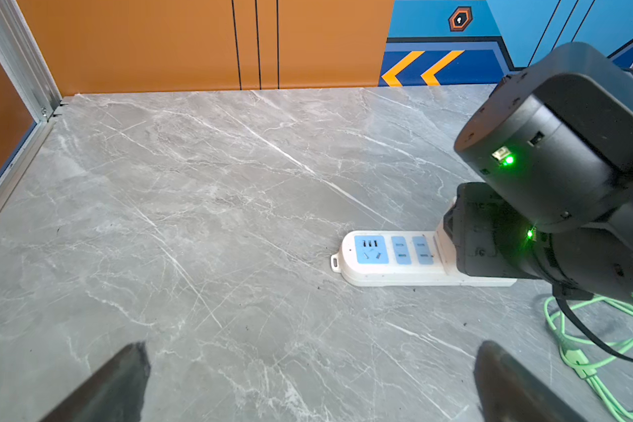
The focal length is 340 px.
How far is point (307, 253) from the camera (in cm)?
39.1
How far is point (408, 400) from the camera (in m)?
0.29
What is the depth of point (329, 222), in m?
0.42
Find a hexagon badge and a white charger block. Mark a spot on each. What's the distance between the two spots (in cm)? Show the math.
Hexagon badge: pixel (461, 17), depth ≈ 62.4 cm
White charger block: pixel (378, 257), depth ≈ 35.7 cm
Gap in the image plane ≈ 40.4 cm
Depth gap = 62.4 - 35.7 = 26.7 cm
Total distance = √(gap in the image plane² + depth gap²) = √(40.4² + 26.7²) = 48.4 cm
